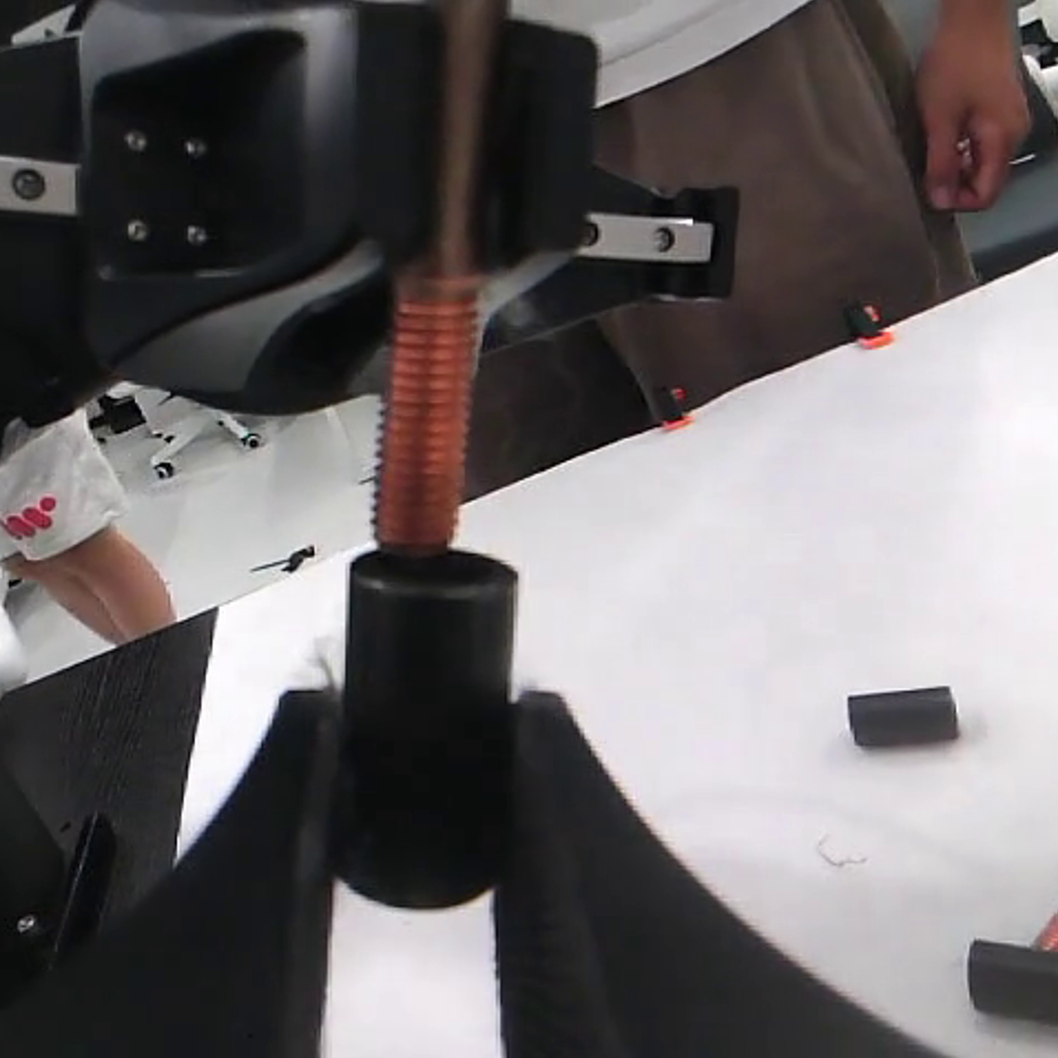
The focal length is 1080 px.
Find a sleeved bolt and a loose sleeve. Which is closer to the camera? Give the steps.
Sleeved bolt: at (1054, 963), depth ≈ 27.0 cm
Loose sleeve: at (904, 718), depth ≈ 37.0 cm
Depths: 27.0 < 37.0
Closer to the camera: sleeved bolt
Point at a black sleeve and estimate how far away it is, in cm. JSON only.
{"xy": [426, 709], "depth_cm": 10.3}
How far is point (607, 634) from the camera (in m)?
0.518
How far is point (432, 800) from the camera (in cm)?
10.4
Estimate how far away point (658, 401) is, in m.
0.735
